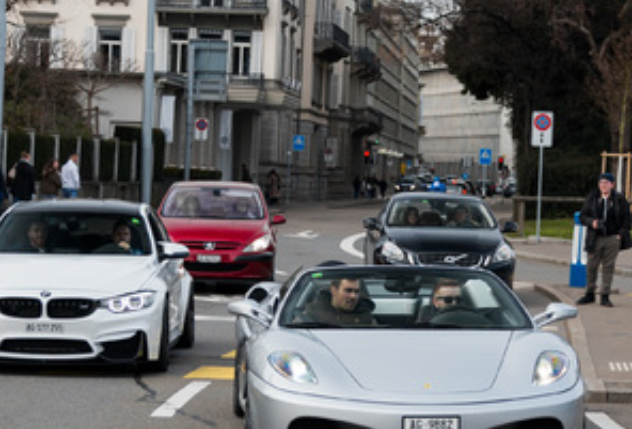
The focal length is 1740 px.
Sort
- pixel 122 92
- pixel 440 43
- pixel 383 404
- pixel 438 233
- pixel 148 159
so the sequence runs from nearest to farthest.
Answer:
pixel 383 404, pixel 438 233, pixel 148 159, pixel 440 43, pixel 122 92

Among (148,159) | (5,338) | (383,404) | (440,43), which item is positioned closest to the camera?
(383,404)

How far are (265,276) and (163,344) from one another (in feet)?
31.7

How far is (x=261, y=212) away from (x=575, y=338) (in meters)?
7.98

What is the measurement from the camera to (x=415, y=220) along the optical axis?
23746 millimetres

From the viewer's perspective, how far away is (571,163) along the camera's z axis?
54.7 m

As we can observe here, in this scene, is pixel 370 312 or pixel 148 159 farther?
pixel 148 159

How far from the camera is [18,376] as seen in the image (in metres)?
13.7

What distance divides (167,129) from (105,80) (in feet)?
50.2

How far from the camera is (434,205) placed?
78.9 ft

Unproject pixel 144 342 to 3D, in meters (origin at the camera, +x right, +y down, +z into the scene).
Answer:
(-1.36, 1.02, 13.83)

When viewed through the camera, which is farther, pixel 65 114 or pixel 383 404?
pixel 65 114

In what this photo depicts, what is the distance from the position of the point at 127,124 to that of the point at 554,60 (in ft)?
68.4

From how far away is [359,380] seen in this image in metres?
9.32

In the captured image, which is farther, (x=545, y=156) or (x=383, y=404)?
(x=545, y=156)

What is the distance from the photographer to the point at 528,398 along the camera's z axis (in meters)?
9.24

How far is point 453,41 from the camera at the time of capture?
197ft

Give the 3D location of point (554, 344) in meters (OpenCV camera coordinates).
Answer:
(1.36, 0.74, 9.86)

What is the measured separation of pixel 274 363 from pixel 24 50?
5322 centimetres

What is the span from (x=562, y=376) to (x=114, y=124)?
6403 centimetres

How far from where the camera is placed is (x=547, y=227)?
4902 cm

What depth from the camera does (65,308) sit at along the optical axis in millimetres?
13584

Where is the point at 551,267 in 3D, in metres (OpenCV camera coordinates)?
(4.53, 1.03, 33.23)
